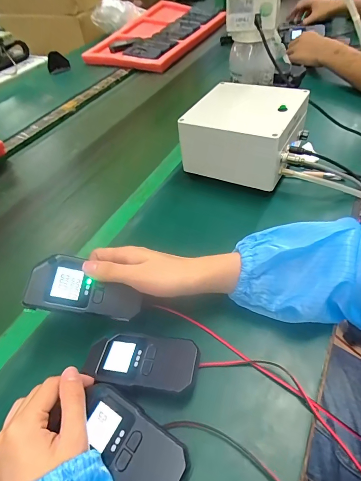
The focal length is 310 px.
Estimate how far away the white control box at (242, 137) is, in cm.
53.0
